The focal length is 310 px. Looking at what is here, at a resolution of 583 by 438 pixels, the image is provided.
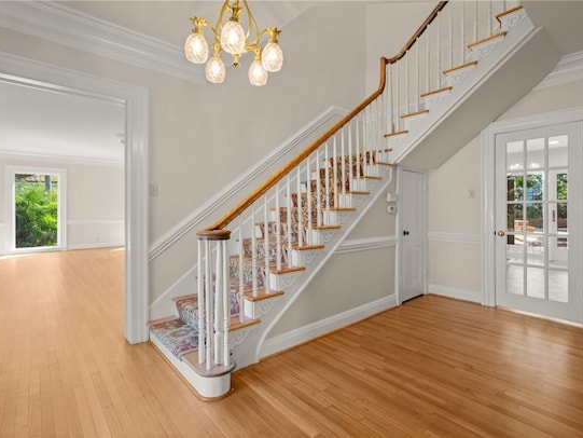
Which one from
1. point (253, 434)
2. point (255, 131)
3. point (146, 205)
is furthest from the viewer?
point (255, 131)

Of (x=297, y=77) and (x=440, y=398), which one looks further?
(x=297, y=77)

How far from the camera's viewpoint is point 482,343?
2.74m

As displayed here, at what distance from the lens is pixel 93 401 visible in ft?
6.49

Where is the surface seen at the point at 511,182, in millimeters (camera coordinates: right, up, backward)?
(2634, 433, -3605)

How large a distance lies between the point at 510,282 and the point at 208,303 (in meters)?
3.56

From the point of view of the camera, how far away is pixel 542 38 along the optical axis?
2.64 meters

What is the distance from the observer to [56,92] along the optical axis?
2.59 metres

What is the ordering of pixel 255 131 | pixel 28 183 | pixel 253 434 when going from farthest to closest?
pixel 28 183 > pixel 255 131 > pixel 253 434

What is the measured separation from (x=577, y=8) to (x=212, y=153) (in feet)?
10.8

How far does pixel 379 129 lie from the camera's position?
3477 millimetres

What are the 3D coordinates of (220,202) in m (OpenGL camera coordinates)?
(-0.77, 0.18, -3.36)

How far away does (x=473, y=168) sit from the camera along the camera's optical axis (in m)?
3.86

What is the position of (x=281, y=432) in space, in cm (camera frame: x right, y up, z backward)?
(-5, -117, -169)

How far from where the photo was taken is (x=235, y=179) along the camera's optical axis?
11.4 feet

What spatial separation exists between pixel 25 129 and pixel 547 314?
28.3 ft

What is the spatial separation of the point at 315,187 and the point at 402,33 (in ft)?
10.2

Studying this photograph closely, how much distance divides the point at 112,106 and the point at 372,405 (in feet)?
16.1

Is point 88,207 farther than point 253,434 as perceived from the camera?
Yes

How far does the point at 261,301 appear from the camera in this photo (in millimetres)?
2402

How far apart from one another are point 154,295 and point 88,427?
1.28m

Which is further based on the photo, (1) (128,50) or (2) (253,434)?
(1) (128,50)

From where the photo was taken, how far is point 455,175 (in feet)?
13.2
